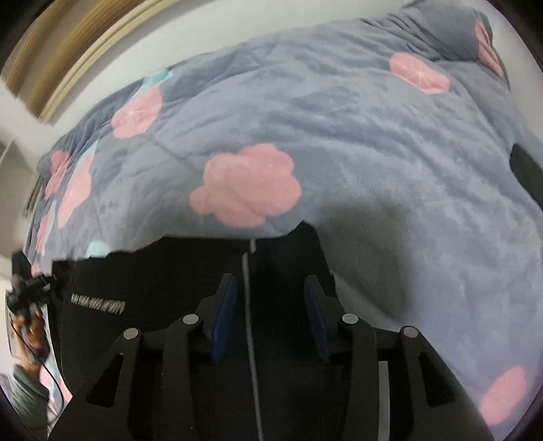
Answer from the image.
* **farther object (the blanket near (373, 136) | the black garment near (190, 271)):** the blanket
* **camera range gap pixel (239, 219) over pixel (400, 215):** 0.051 meters
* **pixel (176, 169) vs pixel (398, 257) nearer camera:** pixel (398, 257)
